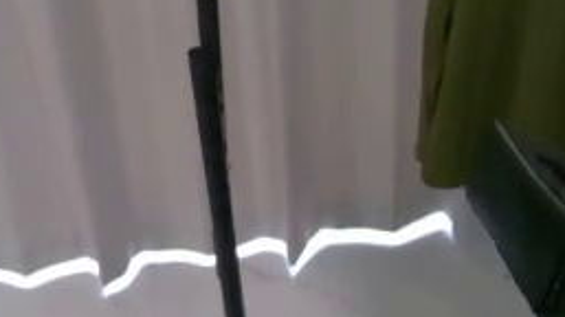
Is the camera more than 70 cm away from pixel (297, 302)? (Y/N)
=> Y
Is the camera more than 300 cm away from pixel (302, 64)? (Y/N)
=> N
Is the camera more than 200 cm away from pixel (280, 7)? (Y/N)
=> N
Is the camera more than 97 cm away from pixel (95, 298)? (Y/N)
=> Y
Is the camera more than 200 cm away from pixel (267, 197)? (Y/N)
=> N
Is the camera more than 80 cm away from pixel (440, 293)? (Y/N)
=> Y
